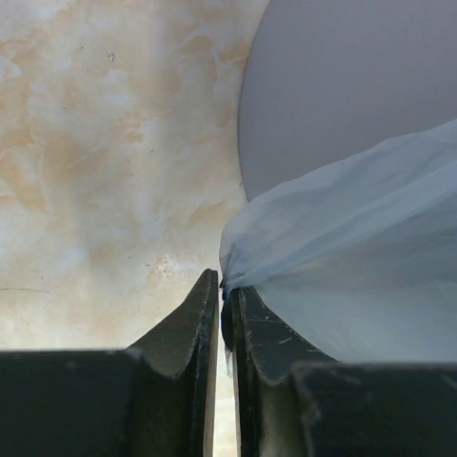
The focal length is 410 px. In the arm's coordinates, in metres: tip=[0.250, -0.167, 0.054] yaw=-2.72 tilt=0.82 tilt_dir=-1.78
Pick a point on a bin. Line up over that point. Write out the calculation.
Bin: at (385, 75)
Going straight down, the gripper lands at: (173, 253)
Offset right in the picture ~ 0.084 m
Offset up in the picture ~ 0.076 m
Picture right, in the arm's axes = (cos(yaw), sin(yaw)) = (cos(-2.72), sin(-2.72)) = (-0.912, -0.409)
Picture up, in the arm's axes = (-sin(yaw), cos(yaw)) = (0.409, -0.912)
Move = offset right * picture right + offset up * picture up = 0.084 * (-0.912, -0.409) + 0.076 * (0.409, -0.912) = (-0.046, -0.104) m
Target = tip + move = (0.250, -0.167) + (-0.046, -0.104) = (0.204, -0.271) m
Length of the move = sqrt((-0.046)**2 + (-0.104)**2) = 0.114 m
Lined up to begin with (within 0.02 m)? 0.114 >= 0.02, so no
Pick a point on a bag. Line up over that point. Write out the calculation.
Bag: at (432, 248)
Going straight down, the gripper lands at: (173, 253)
Offset right in the picture ~ 0.098 m
Offset up in the picture ~ 0.003 m
Picture right, in the arm's axes = (cos(yaw), sin(yaw)) = (cos(-2.72), sin(-2.72)) = (-0.912, -0.409)
Picture up, in the arm's axes = (-sin(yaw), cos(yaw)) = (0.409, -0.912)
Move = offset right * picture right + offset up * picture up = 0.098 * (-0.912, -0.409) + 0.003 * (0.409, -0.912) = (-0.088, -0.043) m
Target = tip + move = (0.250, -0.167) + (-0.088, -0.043) = (0.162, -0.210) m
Length of the move = sqrt((-0.088)**2 + (-0.043)**2) = 0.098 m
Lined up to begin with (within 0.02 m)? 0.098 >= 0.02, so no
